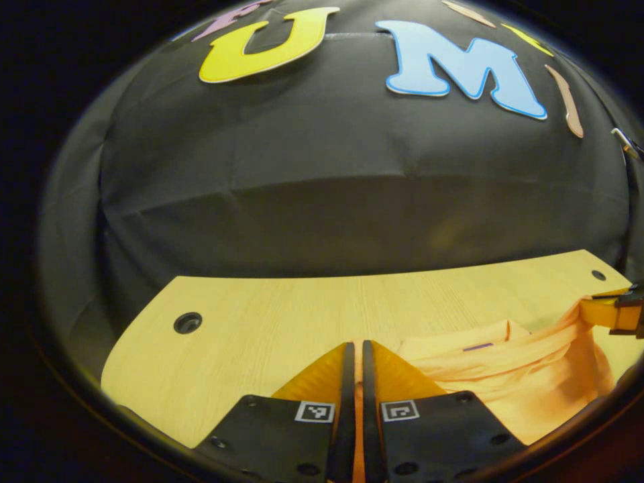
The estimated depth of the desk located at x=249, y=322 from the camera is 28 centimeters.
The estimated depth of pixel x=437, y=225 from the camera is 33 centimeters.
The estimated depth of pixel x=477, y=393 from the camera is 11 centimeters.
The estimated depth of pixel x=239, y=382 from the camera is 18 centimeters.
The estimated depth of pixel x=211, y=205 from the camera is 38 centimeters.
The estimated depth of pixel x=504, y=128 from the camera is 24 centimeters.
